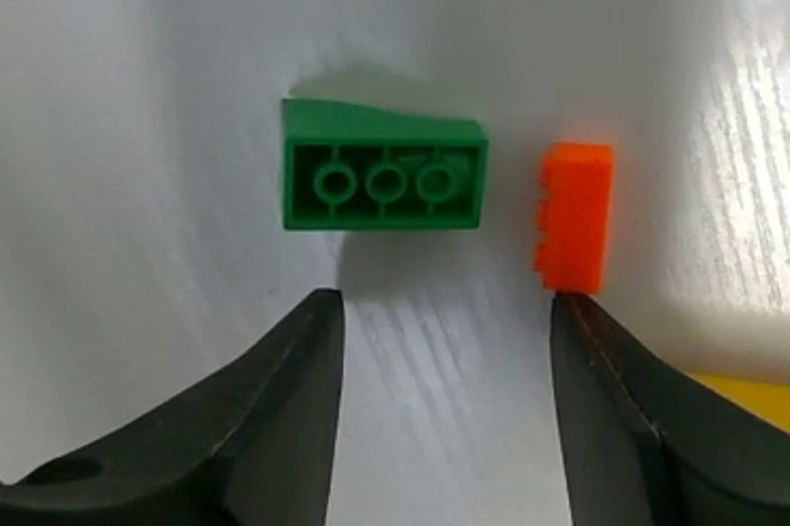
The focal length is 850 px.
> If we keep only the pixel columns to the left of the small red-orange lego seen at (576, 217)'s center, is the green lego seen at (385, 168)'s center kept?
yes
> If a tool sweeps the green lego seen at (385, 168) leftward in the camera image, does the green lego seen at (385, 168) get closer to the small red-orange lego seen at (576, 217)?
no
